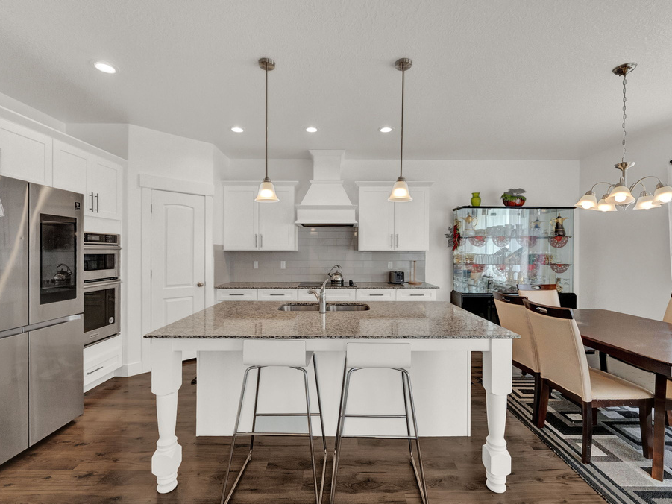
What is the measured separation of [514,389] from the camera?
331cm

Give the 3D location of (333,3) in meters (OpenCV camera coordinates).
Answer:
(-0.01, -1.31, 1.84)

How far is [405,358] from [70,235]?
2487 mm

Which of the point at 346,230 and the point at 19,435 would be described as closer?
the point at 19,435

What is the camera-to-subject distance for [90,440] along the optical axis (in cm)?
238

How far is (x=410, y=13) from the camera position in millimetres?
1910

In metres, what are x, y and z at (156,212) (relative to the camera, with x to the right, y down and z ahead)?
(-1.94, -0.42, 3.80)

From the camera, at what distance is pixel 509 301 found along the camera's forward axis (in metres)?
2.72

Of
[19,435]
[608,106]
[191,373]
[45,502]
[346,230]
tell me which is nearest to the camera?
[45,502]

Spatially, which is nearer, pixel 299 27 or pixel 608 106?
pixel 299 27

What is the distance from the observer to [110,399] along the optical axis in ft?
9.93

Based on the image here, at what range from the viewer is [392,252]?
493 centimetres

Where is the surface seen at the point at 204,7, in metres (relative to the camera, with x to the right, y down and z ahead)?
(-0.70, -1.31, 1.88)

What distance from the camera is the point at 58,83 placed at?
277cm

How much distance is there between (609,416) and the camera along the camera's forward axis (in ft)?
9.03

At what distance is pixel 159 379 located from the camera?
1863 millimetres

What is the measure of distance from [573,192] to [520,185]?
0.75 m

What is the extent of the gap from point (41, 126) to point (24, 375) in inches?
69.8

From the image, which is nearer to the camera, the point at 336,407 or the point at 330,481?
the point at 330,481

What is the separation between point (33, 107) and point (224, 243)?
228 cm

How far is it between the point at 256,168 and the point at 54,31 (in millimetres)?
2964

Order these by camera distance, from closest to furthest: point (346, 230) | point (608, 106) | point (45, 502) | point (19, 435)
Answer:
point (45, 502)
point (19, 435)
point (608, 106)
point (346, 230)

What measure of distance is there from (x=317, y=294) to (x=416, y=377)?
34.7 inches
